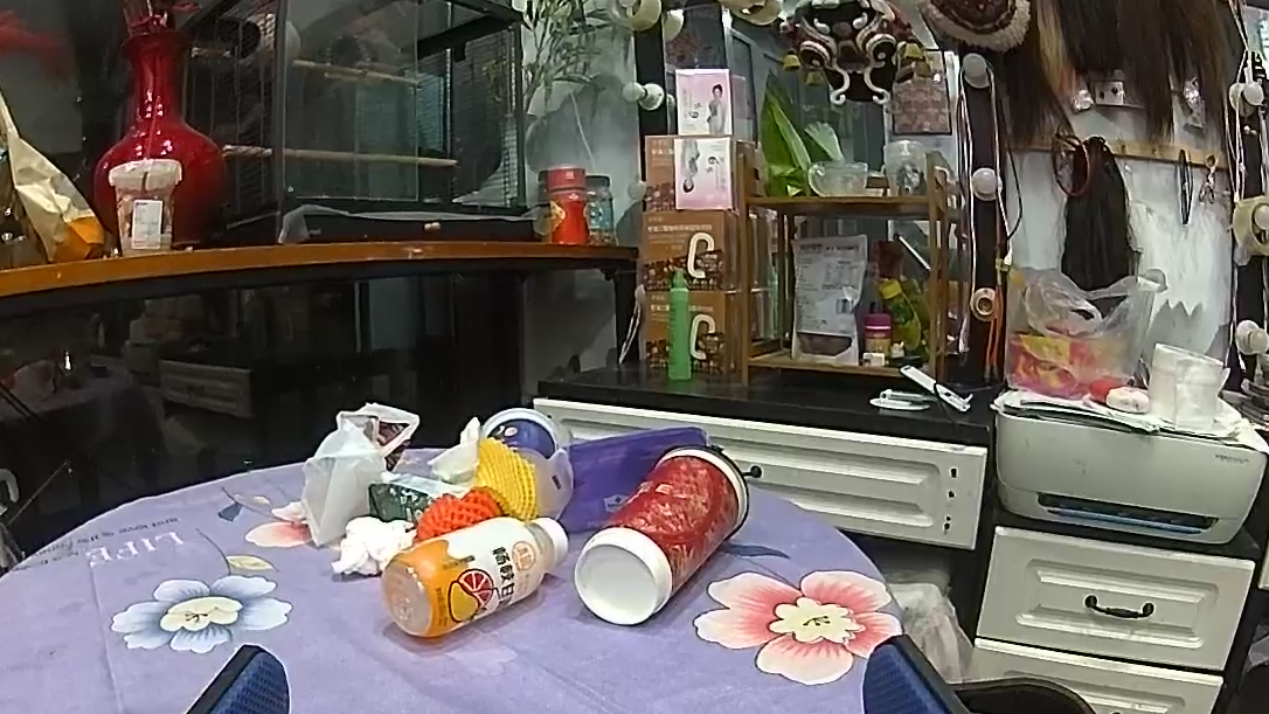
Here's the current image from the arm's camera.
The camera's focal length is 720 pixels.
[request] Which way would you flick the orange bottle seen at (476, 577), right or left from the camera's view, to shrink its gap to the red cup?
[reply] Right.
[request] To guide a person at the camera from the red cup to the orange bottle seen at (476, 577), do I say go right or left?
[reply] Left.
